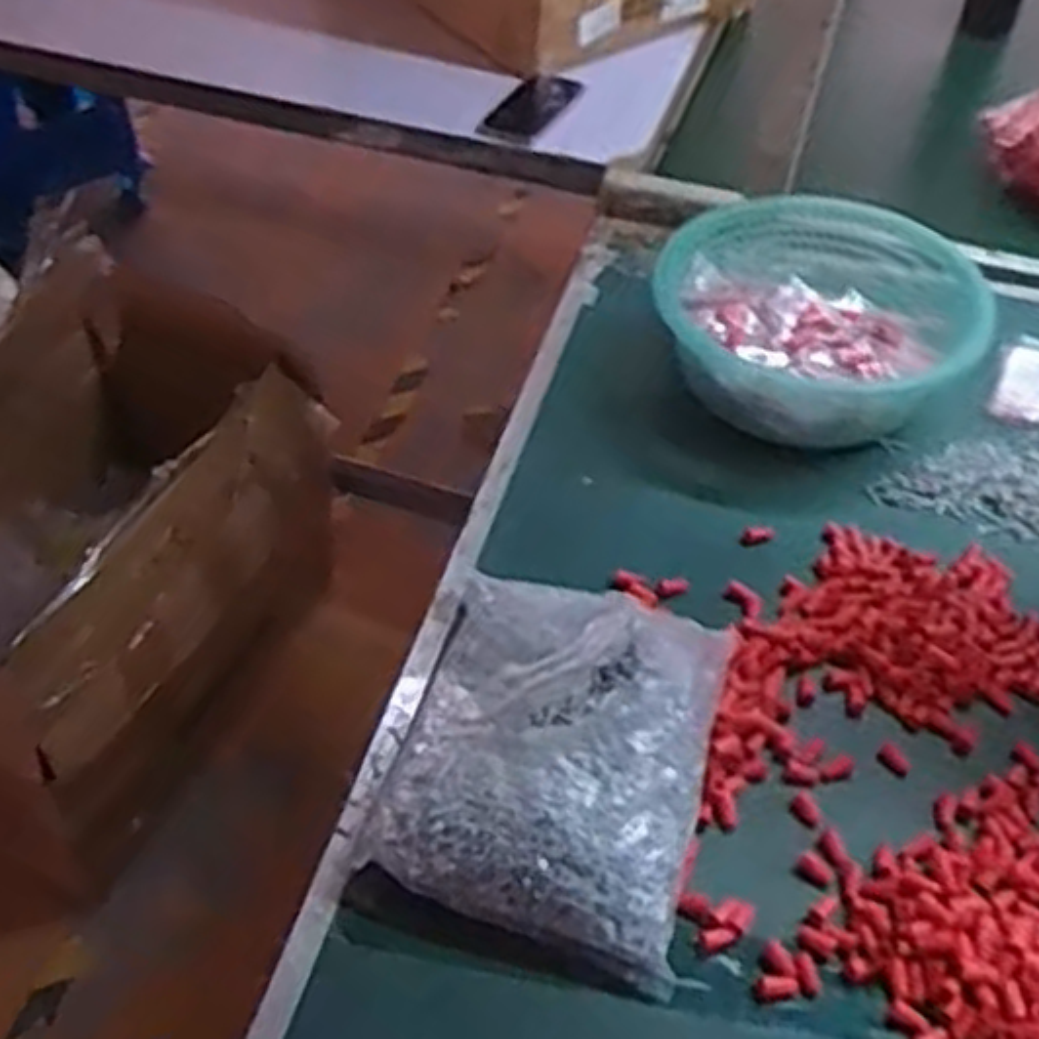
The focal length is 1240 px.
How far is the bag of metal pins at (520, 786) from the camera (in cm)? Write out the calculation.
Edge pixels: (664, 609), (519, 935)
True span ≈ 24.0 cm
Span in the image = √((664 - 519)² + (935 - 609)²) = 357 px
Distance = focal length · true span / span in the image = 1240 · 24.0 / 357 = 83.4 cm
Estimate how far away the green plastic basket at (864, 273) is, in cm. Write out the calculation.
Edge pixels: (654, 310), (998, 310)
True span ≈ 31.3 cm
Span in the image = 998 - 654 = 344 px
Distance = focal length · true span / span in the image = 1240 · 31.3 / 344 = 112.8 cm
